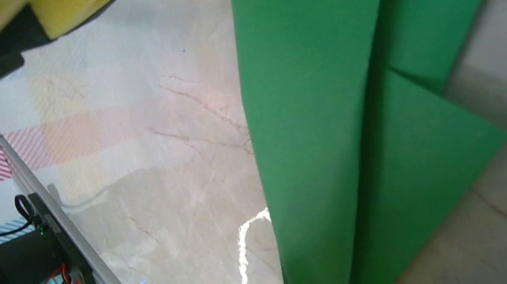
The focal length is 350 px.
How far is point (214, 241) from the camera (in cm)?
12.3
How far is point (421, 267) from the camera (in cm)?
6.4
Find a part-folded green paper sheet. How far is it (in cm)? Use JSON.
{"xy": [349, 43], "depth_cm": 5.5}
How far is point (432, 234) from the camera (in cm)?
5.9
